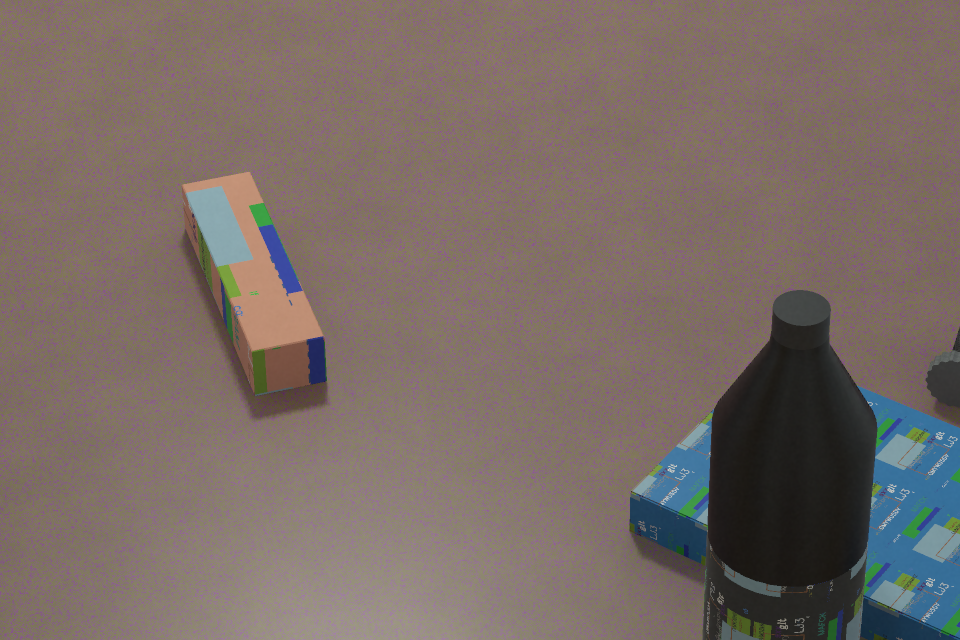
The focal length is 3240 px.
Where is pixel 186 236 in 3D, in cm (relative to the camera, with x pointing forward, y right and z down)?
(225.3, -20.4, -5.8)

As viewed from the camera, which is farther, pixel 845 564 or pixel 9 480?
pixel 9 480

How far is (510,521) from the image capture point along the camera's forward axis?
2.017 meters

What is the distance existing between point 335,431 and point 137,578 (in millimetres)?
180

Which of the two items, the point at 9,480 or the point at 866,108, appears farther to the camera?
the point at 866,108

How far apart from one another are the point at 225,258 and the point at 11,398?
172 millimetres

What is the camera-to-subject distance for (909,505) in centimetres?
197.6

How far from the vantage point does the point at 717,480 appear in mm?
1733

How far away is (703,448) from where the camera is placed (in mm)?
2020

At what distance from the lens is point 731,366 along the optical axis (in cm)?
213.4

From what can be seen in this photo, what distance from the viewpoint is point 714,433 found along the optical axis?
1722 millimetres

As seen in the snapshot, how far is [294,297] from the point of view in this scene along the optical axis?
2135 mm

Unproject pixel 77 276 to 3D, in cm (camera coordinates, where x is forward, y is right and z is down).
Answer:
(221.9, -27.5, -3.0)

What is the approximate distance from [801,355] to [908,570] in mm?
296

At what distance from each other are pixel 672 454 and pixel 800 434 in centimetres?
33.0

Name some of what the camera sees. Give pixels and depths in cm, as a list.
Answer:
- bottle (790,489): 169.9 cm

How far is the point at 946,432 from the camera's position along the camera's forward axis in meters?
2.029

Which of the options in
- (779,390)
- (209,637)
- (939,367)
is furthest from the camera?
(939,367)
